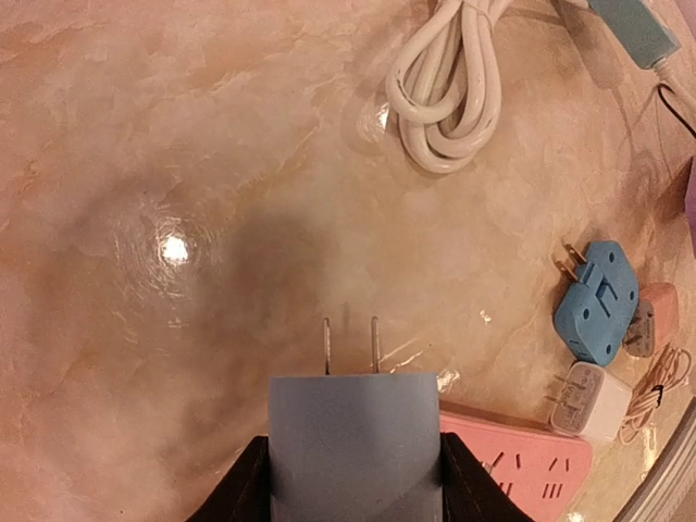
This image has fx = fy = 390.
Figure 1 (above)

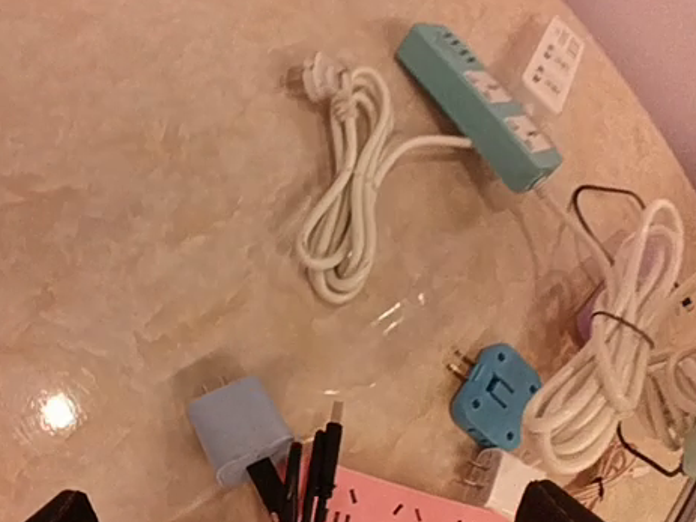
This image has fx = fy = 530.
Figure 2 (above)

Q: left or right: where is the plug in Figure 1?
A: right
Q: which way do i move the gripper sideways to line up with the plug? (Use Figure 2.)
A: left
